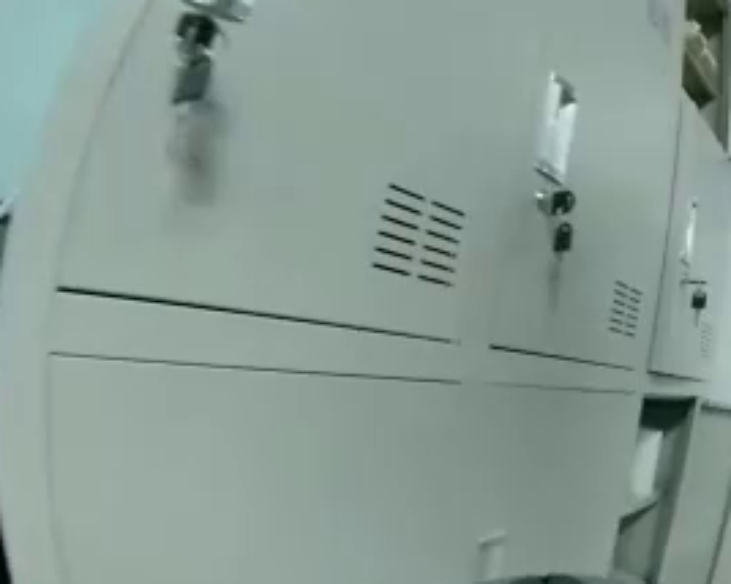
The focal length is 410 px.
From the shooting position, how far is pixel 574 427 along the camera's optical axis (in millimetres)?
379

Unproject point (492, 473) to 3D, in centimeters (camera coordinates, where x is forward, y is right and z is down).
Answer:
(33.0, 10.4, 16.0)

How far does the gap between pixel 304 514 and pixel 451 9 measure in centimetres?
38.7

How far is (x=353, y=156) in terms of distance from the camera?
11.07 inches

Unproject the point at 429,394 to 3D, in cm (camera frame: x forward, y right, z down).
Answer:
(30.4, 4.5, 7.6)

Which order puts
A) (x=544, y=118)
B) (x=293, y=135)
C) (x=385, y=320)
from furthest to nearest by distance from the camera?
(x=544, y=118)
(x=385, y=320)
(x=293, y=135)

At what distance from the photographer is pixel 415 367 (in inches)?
11.80

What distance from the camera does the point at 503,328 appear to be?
0.34 meters

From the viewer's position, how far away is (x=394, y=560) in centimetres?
28.5

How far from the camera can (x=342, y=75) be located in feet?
0.91

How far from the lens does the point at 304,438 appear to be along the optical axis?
0.864 ft

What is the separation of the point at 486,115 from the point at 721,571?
815 mm

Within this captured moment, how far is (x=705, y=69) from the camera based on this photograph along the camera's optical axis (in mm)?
637

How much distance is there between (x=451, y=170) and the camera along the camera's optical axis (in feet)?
1.03

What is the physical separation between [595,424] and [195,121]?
0.46 metres

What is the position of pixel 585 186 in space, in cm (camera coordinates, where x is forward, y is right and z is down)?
(38.4, 21.4, -11.8)

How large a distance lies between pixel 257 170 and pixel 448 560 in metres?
0.33

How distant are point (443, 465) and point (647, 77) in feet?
1.78

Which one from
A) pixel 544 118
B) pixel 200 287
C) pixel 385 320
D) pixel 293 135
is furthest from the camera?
pixel 544 118

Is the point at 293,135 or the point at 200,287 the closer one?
the point at 200,287

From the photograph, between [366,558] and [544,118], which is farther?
[544,118]

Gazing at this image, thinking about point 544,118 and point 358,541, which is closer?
point 358,541

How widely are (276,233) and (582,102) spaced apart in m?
0.33
